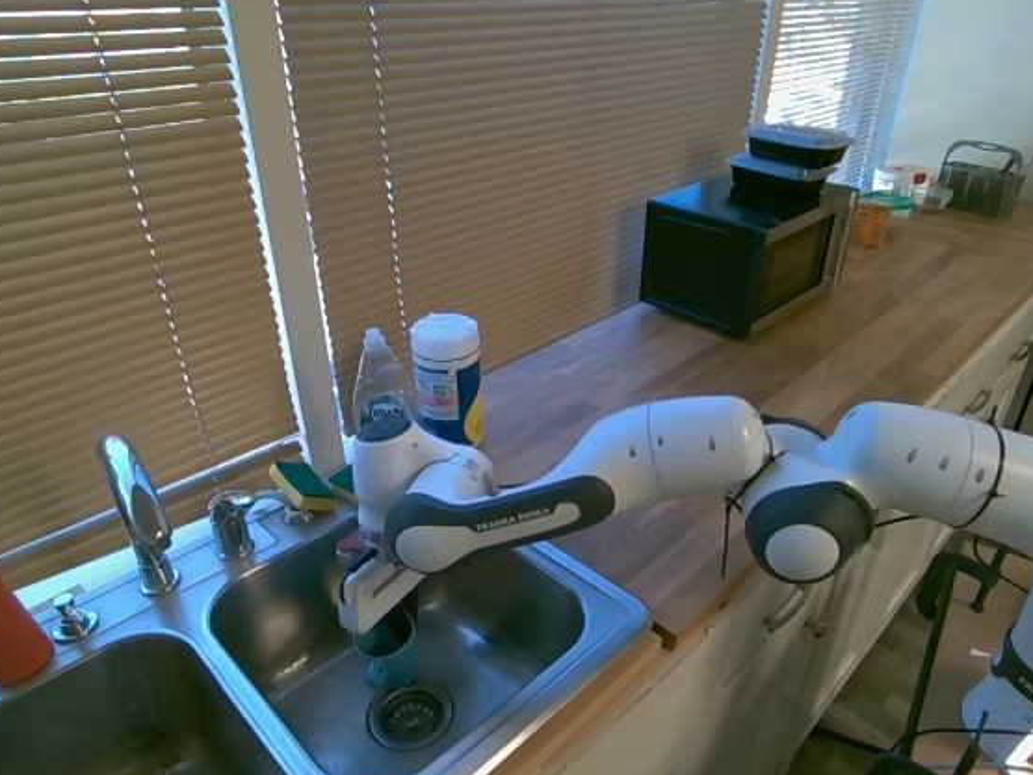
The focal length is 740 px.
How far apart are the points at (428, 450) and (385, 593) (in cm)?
21.2
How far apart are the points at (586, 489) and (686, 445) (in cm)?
11.3
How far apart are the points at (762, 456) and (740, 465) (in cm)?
2.8
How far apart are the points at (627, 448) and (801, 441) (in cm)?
19.3
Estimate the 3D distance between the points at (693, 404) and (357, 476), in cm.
40.6
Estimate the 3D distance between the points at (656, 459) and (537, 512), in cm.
13.7
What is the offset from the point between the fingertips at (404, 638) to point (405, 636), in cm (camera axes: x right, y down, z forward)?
0.5, -0.8, -1.8
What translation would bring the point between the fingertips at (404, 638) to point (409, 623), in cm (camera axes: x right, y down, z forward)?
1.0, -2.6, -1.8
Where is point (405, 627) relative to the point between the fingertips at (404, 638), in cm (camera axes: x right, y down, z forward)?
0.6, -2.3, -2.4
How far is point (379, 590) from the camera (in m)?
0.950
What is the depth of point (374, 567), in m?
0.936
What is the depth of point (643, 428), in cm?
78.4
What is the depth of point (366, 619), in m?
0.938
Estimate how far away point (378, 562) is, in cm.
94.5
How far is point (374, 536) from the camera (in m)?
0.929
